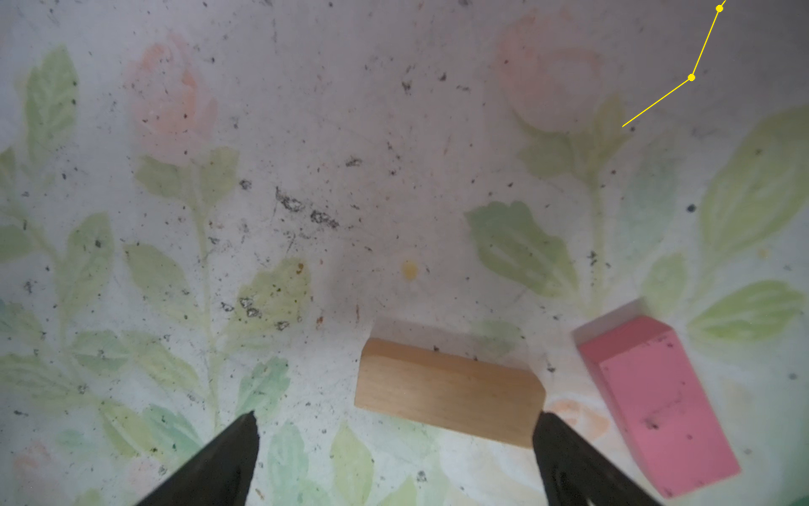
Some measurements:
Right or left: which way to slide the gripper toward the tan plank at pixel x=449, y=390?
right
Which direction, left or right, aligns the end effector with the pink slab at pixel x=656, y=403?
right
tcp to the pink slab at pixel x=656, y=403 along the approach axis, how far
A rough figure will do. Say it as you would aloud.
one centimetre
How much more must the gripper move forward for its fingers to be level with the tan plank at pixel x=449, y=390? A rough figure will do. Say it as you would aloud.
two centimetres
